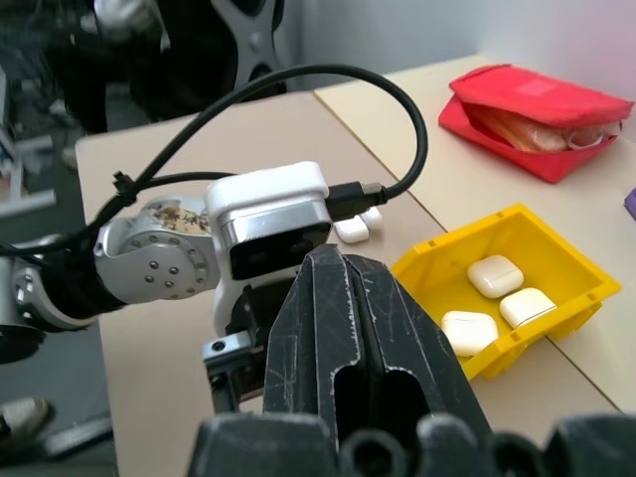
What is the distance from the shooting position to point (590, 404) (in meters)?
0.33

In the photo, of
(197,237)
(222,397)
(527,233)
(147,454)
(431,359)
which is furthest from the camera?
(527,233)

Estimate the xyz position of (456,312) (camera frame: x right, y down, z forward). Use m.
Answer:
(0.128, 0.067, 0.351)

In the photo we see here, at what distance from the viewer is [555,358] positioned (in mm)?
353

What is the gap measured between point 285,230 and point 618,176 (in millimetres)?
600

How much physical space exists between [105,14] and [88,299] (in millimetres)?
1147

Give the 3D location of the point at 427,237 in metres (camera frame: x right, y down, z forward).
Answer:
(0.130, -0.001, 0.446)

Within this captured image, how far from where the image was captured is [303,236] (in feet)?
0.51

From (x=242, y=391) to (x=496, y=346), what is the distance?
0.20m

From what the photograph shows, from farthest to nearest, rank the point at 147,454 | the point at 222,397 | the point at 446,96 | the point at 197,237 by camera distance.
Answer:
1. the point at 446,96
2. the point at 147,454
3. the point at 197,237
4. the point at 222,397

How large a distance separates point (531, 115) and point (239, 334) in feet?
1.68

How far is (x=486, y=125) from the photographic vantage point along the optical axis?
1.855ft

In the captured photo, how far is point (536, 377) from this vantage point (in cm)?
34.0

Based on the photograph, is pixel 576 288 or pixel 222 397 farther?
pixel 576 288

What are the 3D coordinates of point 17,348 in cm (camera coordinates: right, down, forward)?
(-20.1, 7.5, 26.1)

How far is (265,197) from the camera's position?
0.15 meters

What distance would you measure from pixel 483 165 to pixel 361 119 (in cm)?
19.7

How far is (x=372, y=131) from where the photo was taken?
59.3cm

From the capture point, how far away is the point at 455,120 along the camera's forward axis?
0.58m

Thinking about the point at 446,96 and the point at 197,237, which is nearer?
the point at 197,237

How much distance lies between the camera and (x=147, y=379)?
332 millimetres

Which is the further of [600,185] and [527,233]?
[600,185]

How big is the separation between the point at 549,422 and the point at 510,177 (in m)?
0.33
